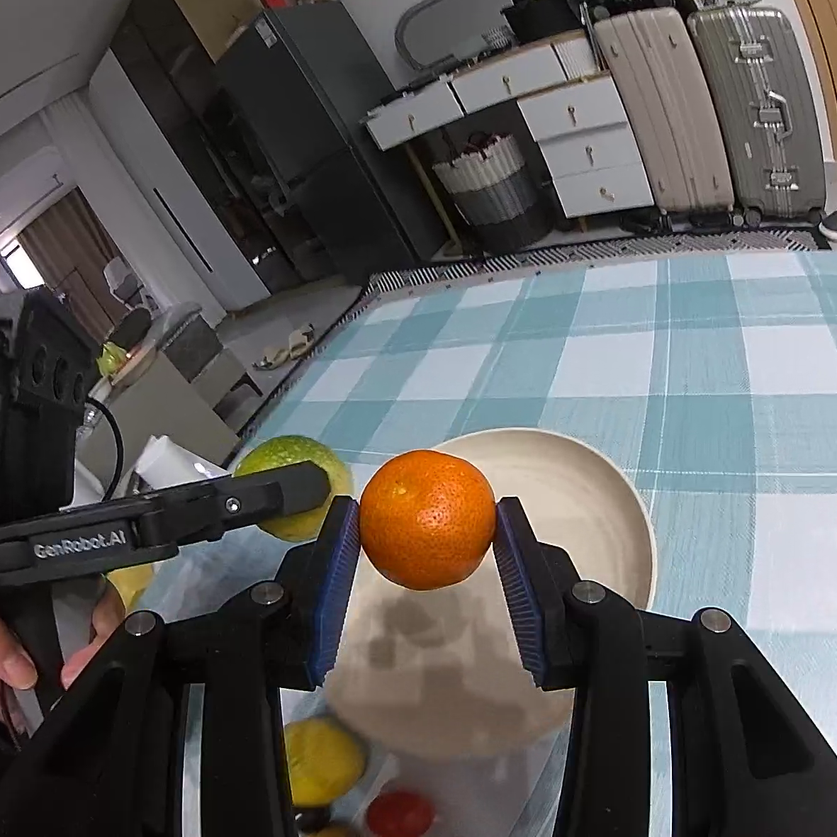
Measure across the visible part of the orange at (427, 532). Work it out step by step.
True size ~ 3.8 cm
Endpoints: (427, 450), (427, 590)
Size in the image = 590 - 450 = 140 px
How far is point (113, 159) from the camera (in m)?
2.19
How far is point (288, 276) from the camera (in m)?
2.51
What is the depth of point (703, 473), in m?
0.20
